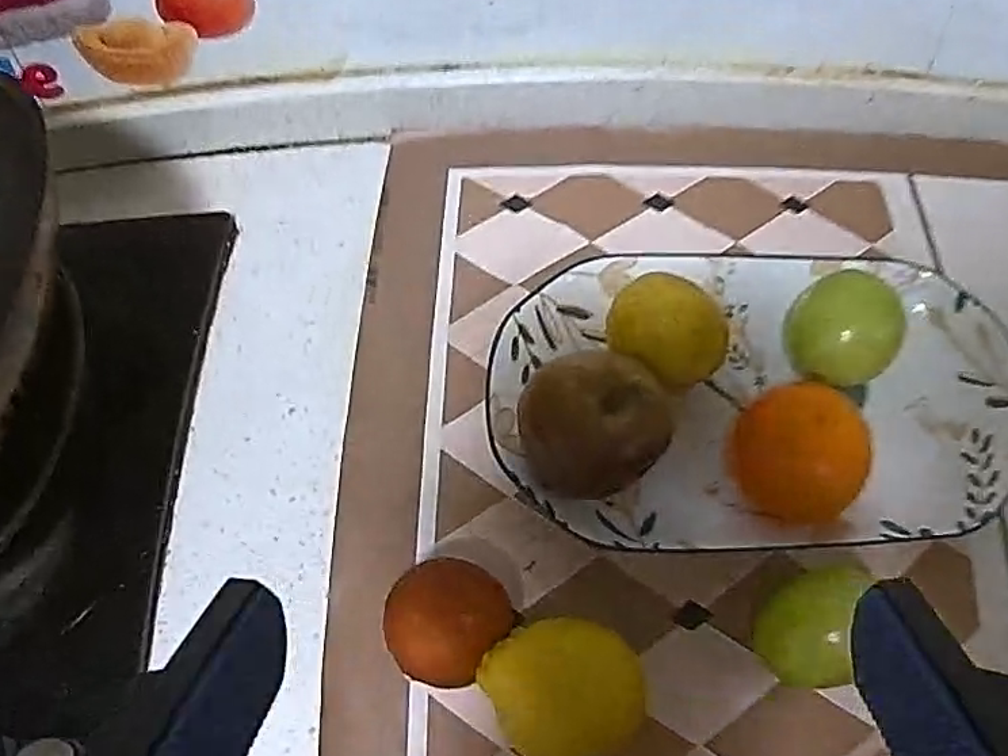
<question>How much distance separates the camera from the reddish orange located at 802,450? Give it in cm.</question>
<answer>Along the camera's viewing axis, the reddish orange located at 802,450 is 34.0 cm out.</answer>
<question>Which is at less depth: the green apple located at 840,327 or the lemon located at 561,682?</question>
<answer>Out of the green apple located at 840,327 and the lemon located at 561,682, closest to the camera is the lemon.</answer>
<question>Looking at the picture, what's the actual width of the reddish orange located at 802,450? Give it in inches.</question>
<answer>The width of the reddish orange located at 802,450 is 2.5 in.</answer>
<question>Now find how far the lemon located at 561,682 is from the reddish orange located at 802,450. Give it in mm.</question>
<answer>The distance separating the reddish orange located at 802,450 and the lemon located at 561,682 is roughly 139 mm.</answer>
